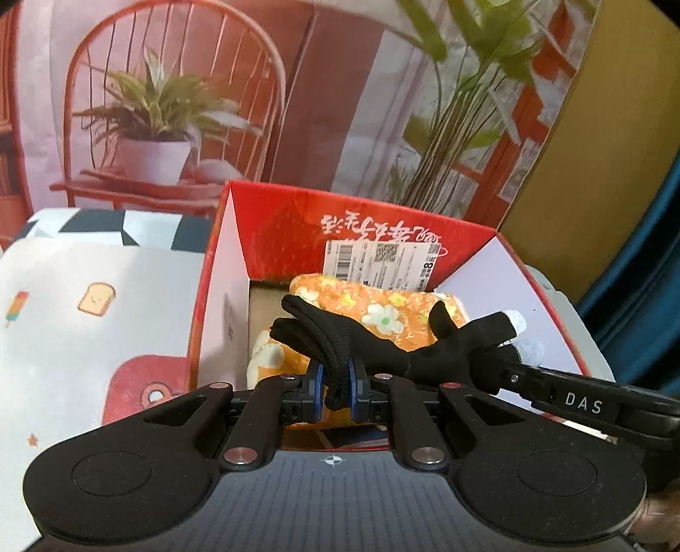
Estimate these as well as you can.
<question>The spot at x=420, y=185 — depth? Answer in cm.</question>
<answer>Somewhere near 57.4 centimetres.</answer>
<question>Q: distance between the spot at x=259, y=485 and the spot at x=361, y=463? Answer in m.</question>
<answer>About 0.021 metres, straight-line.</answer>
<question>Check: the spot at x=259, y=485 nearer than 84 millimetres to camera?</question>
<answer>Yep.</answer>
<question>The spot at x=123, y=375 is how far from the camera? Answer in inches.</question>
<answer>Depth: 9.2 inches.</answer>
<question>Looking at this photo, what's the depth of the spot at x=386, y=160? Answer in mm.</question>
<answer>Estimated at 533 millimetres.</answer>
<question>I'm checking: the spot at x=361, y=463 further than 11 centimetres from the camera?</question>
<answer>Nope.</answer>
